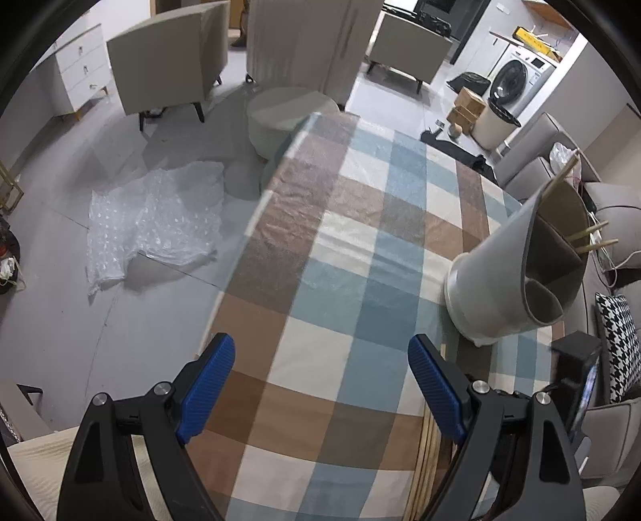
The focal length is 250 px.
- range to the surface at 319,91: 650 mm
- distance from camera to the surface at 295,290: 231 mm
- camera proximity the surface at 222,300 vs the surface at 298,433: the surface at 298,433
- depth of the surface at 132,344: 460 mm
